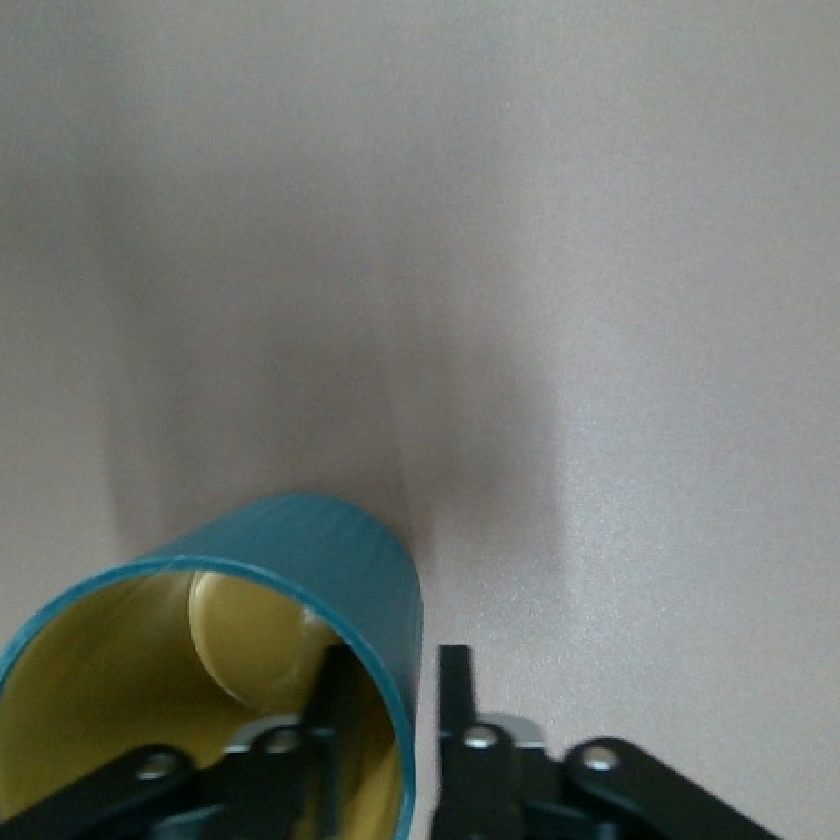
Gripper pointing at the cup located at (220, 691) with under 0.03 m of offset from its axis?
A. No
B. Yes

A

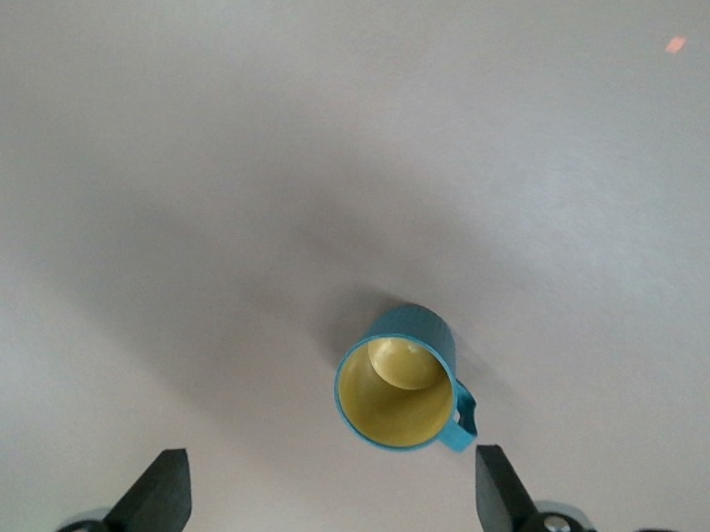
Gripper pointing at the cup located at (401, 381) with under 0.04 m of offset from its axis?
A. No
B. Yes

A

